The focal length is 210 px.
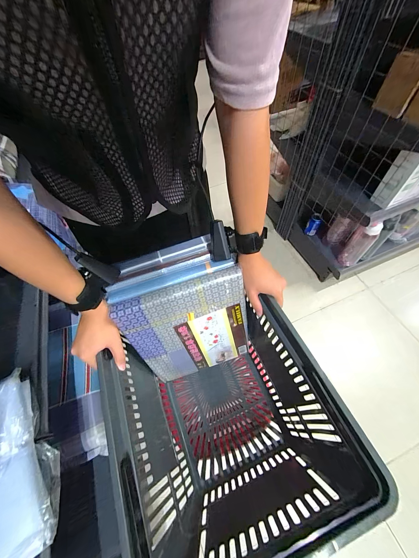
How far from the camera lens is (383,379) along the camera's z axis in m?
1.04

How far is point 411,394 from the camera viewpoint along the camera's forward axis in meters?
0.93

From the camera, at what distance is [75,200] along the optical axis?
0.39 meters

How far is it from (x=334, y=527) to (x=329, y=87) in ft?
3.56

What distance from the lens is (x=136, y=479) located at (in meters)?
0.29

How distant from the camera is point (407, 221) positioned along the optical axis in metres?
1.00

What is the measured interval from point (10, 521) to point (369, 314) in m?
1.47

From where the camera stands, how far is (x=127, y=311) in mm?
359

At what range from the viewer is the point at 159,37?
16.5 centimetres

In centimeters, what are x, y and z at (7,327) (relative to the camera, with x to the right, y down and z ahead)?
(-60.2, 14.5, 63.0)

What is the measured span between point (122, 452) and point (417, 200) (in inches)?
47.55

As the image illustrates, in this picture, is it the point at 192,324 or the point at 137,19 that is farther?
the point at 192,324

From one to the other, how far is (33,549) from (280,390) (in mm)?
515

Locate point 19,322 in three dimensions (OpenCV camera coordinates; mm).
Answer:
(-578, 131, 641)

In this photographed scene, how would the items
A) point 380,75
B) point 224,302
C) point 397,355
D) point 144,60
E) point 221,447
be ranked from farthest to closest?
point 397,355 > point 380,75 > point 221,447 > point 224,302 > point 144,60

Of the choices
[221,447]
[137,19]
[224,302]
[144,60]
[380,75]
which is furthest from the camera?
[380,75]

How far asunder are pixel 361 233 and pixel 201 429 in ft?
3.18

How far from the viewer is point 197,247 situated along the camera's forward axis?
417 mm

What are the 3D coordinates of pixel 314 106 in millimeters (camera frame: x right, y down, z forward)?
(395, -651, 796)

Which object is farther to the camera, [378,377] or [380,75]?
[378,377]

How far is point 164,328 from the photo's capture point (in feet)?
1.34

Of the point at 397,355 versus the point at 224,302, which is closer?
the point at 224,302

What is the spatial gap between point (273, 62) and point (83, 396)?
0.95m
